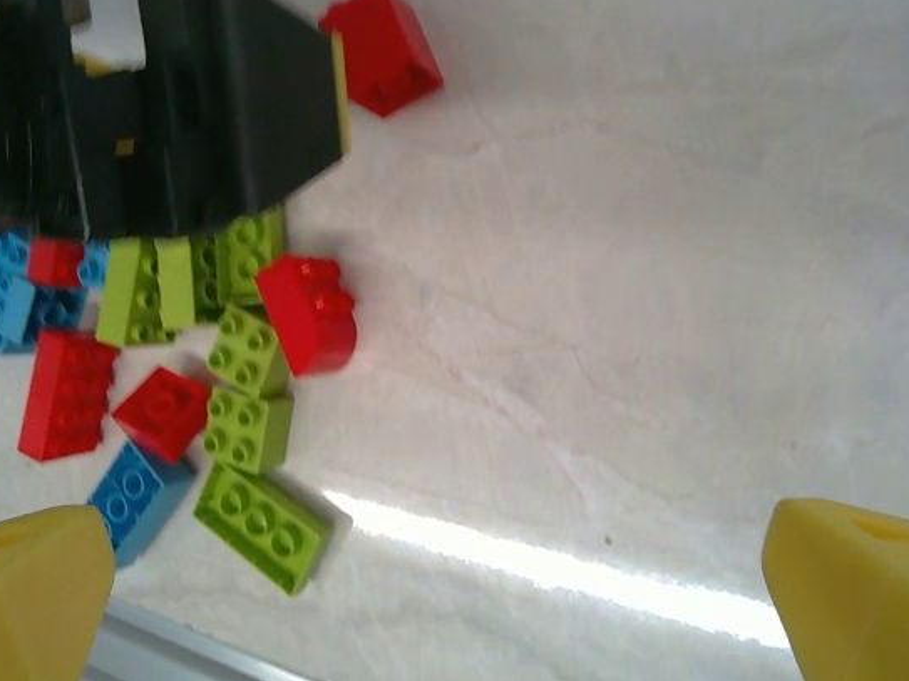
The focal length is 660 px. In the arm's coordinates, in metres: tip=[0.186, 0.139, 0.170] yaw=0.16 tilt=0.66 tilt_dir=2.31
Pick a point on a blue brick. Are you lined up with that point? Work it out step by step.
Blue brick: pixel (143, 487)
Where the gripper would land if it went straight down: (605, 416)
Gap right in the image ≈ -0.209 m
Gap up in the image ≈ -0.038 m
Image right, in the arm's axes = (cos(yaw), sin(yaw)) = (cos(0.16), sin(0.16)) = (0.987, 0.159)
Image up, in the arm's axes = (-sin(yaw), cos(yaw)) = (-0.159, 0.987)
Move = gap right · image right + gap up · image up = -0.209 · (0.987, 0.159) + (-0.038) · (-0.159, 0.987) = (-0.200, -0.071) m
New position = tip + move = (0.186, 0.139) + (-0.200, -0.071) = (-0.014, 0.068) m
Distance to move = √((-0.200)² + (-0.071)²) = 0.212 m
Lined up (within 0.02 m)? 0.212 ≥ 0.02, so no
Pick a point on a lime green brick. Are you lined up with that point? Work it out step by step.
Lime green brick: pixel (270, 527)
Where the gripper would land if it went straight down: (605, 416)
Gap right in the image ≈ -0.145 m
Gap up in the image ≈ -0.053 m
Image right, in the arm's axes = (cos(yaw), sin(yaw)) = (cos(0.16), sin(0.16)) = (0.987, 0.159)
Image up, in the arm's axes = (-sin(yaw), cos(yaw)) = (-0.159, 0.987)
Move = gap right · image right + gap up · image up = -0.145 · (0.987, 0.159) + (-0.053) · (-0.159, 0.987) = (-0.135, -0.075) m
New position = tip + move = (0.186, 0.139) + (-0.135, -0.075) = (0.051, 0.064) m
Distance to move = √((-0.135)² + (-0.075)²) = 0.154 m
Lined up (within 0.02 m)? 0.154 ≥ 0.02, so no
